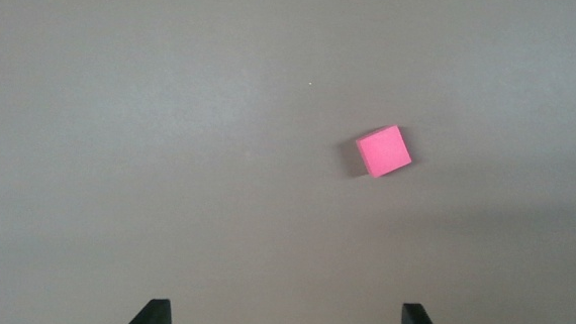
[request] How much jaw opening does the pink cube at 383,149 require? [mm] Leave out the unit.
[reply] 62
